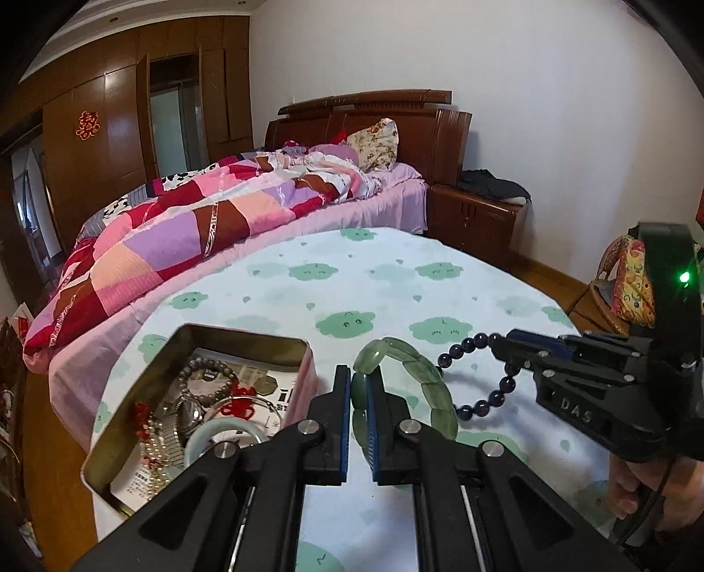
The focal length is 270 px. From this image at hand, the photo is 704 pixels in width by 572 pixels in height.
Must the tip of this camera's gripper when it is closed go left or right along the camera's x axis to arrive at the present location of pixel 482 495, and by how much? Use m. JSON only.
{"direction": "right", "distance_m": 0.034}

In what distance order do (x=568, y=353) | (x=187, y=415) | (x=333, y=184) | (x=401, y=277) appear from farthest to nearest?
(x=333, y=184) → (x=401, y=277) → (x=187, y=415) → (x=568, y=353)

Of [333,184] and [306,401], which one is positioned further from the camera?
[333,184]

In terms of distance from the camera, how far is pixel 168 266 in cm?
65.3

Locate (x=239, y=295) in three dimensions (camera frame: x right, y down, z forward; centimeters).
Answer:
(-15.8, -1.1, 34.6)

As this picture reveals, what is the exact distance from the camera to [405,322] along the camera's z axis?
0.30m

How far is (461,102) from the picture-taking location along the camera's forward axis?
1247mm

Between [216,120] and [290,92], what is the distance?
96.3cm

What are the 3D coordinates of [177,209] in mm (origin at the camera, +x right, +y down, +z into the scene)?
(-667, -354, 819)

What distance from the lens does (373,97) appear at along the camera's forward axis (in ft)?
4.88

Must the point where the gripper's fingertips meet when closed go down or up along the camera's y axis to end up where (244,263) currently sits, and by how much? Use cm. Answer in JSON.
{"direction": "up", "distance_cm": 9.8}

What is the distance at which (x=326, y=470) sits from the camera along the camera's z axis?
0.06 m

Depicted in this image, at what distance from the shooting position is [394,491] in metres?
0.16

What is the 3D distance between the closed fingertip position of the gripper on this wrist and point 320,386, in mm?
120

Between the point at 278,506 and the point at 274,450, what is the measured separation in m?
0.02

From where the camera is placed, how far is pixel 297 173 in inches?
46.02

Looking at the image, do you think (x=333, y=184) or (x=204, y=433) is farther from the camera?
(x=333, y=184)

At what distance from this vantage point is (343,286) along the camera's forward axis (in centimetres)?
35.6

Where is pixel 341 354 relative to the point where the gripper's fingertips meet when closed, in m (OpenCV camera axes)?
(-0.013, 0.017, 0.137)

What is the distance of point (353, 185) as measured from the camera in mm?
1140

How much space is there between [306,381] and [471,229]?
137.3 centimetres

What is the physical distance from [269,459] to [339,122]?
2175 millimetres

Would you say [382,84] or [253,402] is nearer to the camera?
[253,402]

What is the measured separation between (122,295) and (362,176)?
1.10 m

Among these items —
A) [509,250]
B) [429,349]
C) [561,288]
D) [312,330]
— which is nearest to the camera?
[429,349]

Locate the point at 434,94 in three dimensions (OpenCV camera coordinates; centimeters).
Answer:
(48.5, -127.0, 123.5)

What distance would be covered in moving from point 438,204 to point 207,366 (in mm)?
1436
